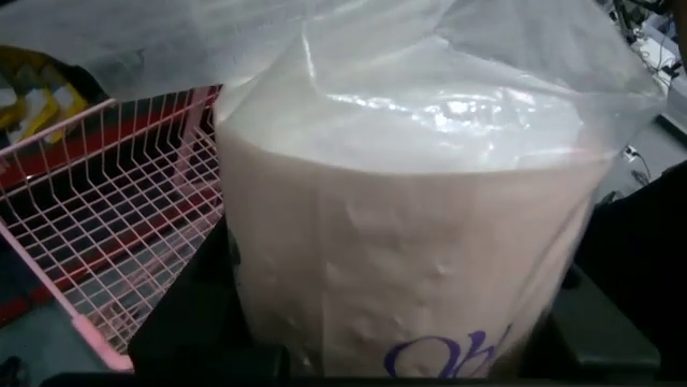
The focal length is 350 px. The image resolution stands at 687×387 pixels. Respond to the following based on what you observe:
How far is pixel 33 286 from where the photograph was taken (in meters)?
0.879

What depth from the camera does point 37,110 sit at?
22.72 inches

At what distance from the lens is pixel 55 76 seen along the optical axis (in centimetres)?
61.6

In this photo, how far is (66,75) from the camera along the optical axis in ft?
2.080
